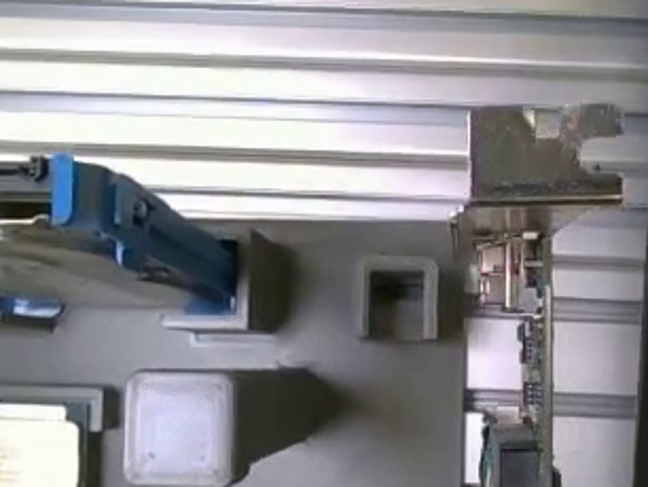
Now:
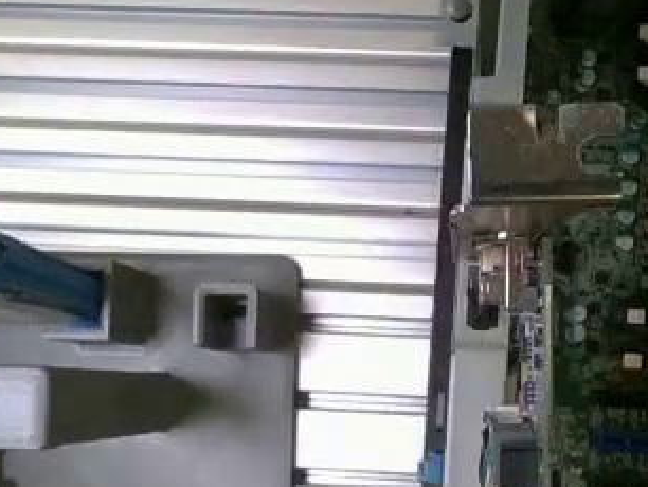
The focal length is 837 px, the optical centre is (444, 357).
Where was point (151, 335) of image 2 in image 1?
[284, 322]
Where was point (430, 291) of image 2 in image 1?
[638, 266]
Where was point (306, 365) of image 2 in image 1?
[474, 358]
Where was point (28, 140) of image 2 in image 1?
[122, 80]
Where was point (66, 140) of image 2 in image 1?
[170, 80]
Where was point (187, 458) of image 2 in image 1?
[331, 474]
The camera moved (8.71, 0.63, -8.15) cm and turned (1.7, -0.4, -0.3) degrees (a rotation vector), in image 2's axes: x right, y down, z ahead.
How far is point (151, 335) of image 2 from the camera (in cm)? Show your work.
Match in image 1: (284, 322)
Lens distortion: small
Corrected for the turn = (284, 322) rotated by (-1.7, 0.4, 0.3) degrees = (290, 346)
Shift in x = 290 - 151 = 139 px
Pixels from centre = 290 - 444 = -154 px
Depth = (focal length * move right - pixels from centre * move ahead) / shift = (837 * 8.71 - (-154) * (-8.15)) / 139 = (7290.27 - 1255.1) / 139 = 6035.17 / 139 = 43.4 cm
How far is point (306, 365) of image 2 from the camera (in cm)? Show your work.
Match in image 1: (474, 358)
Lens distortion: small
Corrected for the turn = (474, 358) rotated by (-1.7, 0.4, 0.3) degrees = (480, 383)
Shift in x = 480 - 306 = 174 px
Pixels from centre = 480 - 444 = 36 px
Depth = (focal length * move right - pixels from centre * move ahead) / shift = (837 * 8.71 - 36 * (-8.15)) / 174 = (7290.27 - (-293.4)) / 174 = 7583.67 / 174 = 43.6 cm
